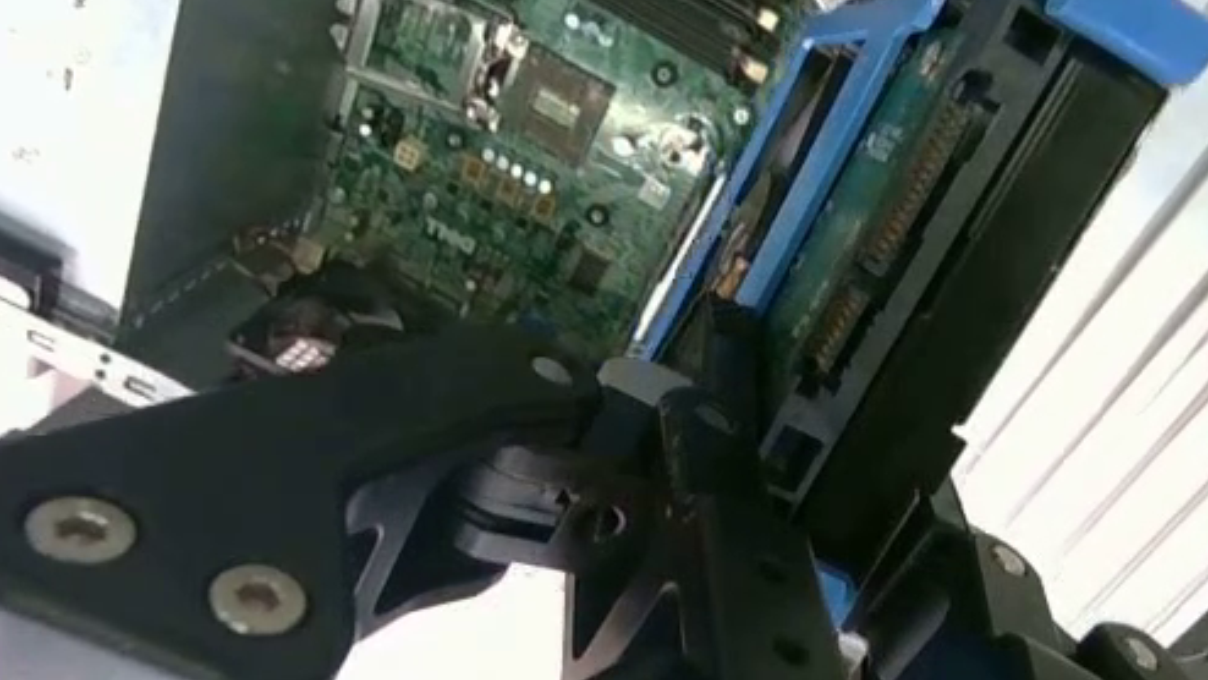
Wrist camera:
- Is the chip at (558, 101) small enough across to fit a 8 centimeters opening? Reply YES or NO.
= YES
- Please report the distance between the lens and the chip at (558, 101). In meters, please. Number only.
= 0.440
